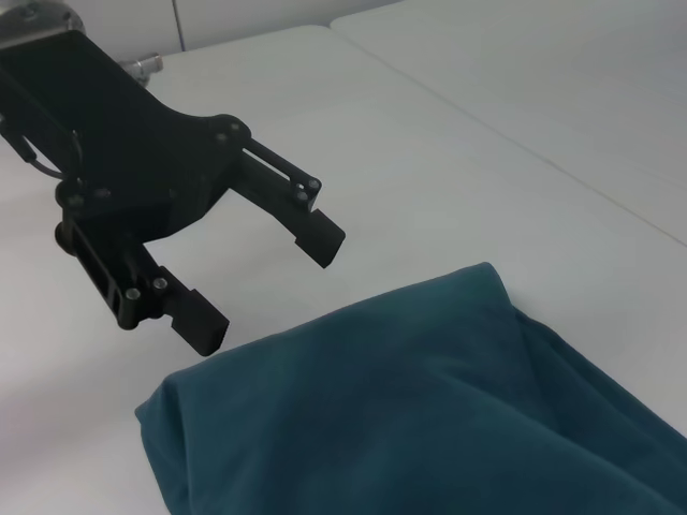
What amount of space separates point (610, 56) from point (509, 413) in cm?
54.9

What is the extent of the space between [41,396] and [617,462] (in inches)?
11.80

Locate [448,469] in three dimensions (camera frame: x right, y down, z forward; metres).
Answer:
(0.038, 0.081, 0.253)

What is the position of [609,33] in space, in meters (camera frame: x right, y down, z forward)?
(0.295, -0.258, 0.746)

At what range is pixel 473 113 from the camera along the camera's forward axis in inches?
24.03

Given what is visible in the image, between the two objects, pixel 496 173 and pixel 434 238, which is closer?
pixel 434 238

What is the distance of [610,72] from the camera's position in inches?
26.16

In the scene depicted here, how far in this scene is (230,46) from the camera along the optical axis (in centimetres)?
78.0

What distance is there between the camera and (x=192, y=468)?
271 millimetres

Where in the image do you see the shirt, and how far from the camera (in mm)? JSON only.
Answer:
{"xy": [428, 408], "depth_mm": 276}

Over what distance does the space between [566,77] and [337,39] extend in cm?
27.3

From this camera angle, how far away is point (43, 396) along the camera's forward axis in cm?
36.4

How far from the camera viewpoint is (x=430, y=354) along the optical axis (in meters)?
0.306

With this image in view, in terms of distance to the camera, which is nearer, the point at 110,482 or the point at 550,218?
the point at 110,482

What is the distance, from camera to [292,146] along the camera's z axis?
1.900ft

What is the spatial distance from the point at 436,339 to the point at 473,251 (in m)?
0.144

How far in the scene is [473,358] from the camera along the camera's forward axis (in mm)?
314

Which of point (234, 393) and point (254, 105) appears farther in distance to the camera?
point (254, 105)
